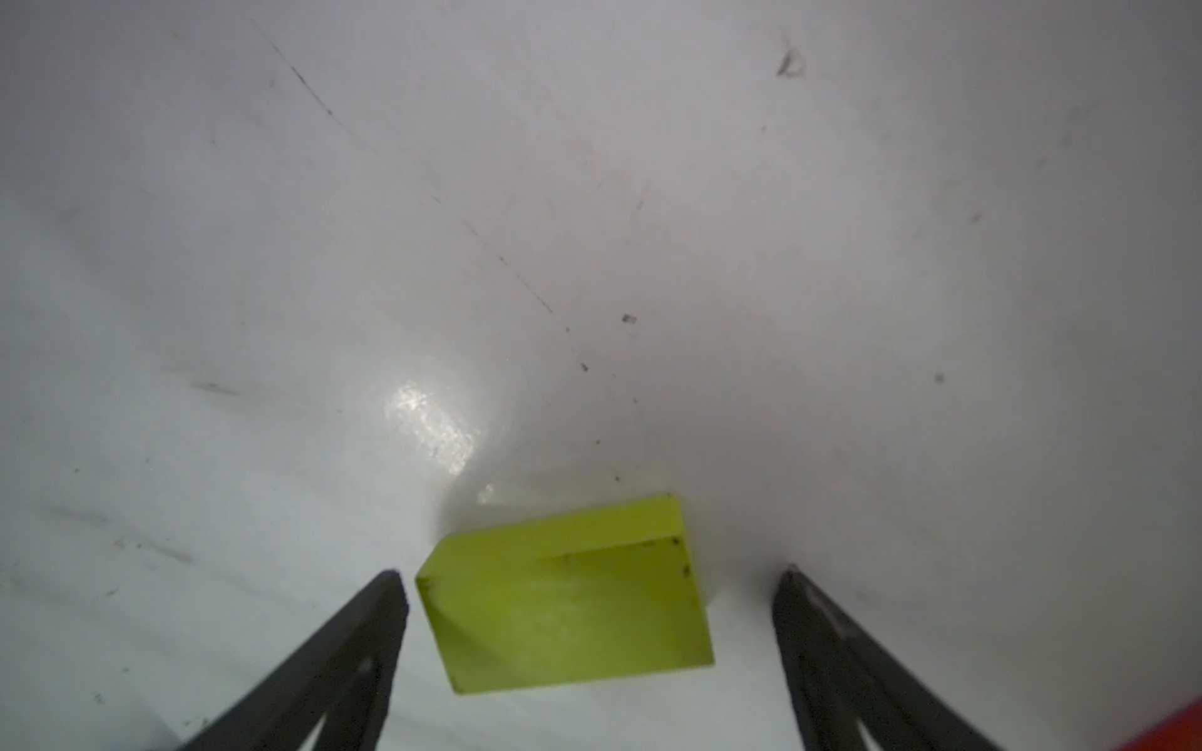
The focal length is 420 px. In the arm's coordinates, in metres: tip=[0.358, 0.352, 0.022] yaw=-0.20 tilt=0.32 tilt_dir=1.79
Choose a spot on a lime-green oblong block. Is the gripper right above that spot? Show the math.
Lime-green oblong block: pixel (565, 599)
Where the gripper would land: (581, 595)
Offset right in the image ≈ -0.003 m
Offset up in the image ≈ 0.004 m
Image right, in the arm's axes = (cos(yaw), sin(yaw)) = (cos(-0.20), sin(-0.20)) = (0.980, -0.199)
Image up, in the arm's axes = (-sin(yaw), cos(yaw)) = (0.199, 0.980)
Move = offset right * image right + offset up * image up = -0.003 * (0.980, -0.199) + 0.004 * (0.199, 0.980) = (-0.002, 0.005) m
Target = tip + move = (0.358, 0.352) + (-0.002, 0.005) = (0.356, 0.357) m
Length of the move = sqrt((-0.002)^2 + 0.005^2) = 0.005 m
Lined up (within 0.02 m)? 0.005 < 0.02, so yes
